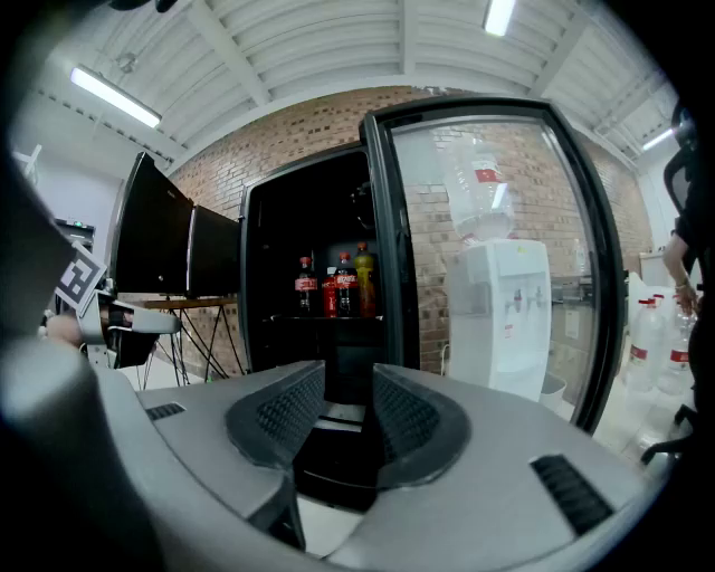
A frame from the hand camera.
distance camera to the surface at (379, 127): 9.2 in
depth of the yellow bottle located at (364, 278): 20.5 in
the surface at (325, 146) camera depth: 40.8 in
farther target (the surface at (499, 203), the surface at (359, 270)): the surface at (359, 270)
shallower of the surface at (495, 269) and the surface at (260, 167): the surface at (495, 269)
